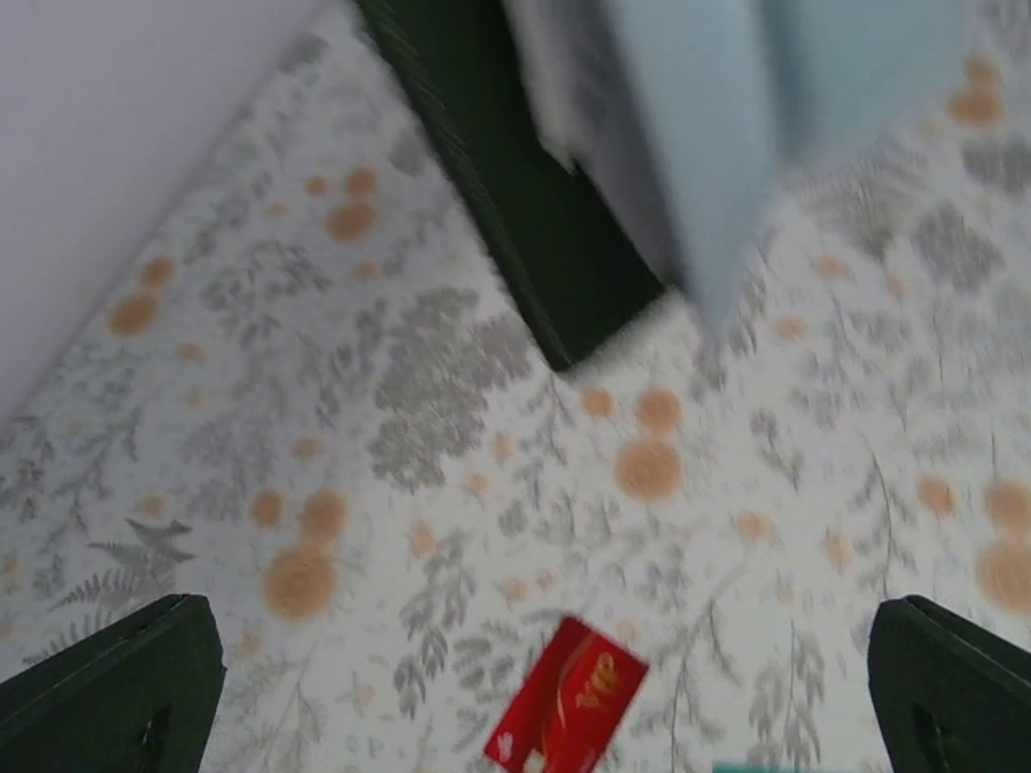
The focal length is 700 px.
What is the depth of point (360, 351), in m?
0.491
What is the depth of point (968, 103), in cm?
52.8
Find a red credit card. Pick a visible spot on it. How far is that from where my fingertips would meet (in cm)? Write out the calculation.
Where the fingertips would meet: at (546, 636), depth ~ 9.5 cm
Red credit card: at (561, 720), depth ~ 36.5 cm
Ahead = object depth - fingertip depth = 36.5 - 9.5 = 27.0 cm
Right of the fingertips ~ 1.3 cm
Down from the fingertips ~ 14.2 cm
Total distance = sqrt(ahead**2 + right**2 + down**2) = sqrt(27.0**2 + 1.3**2 + 14.2**2) = 30.5 cm
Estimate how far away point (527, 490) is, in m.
0.428
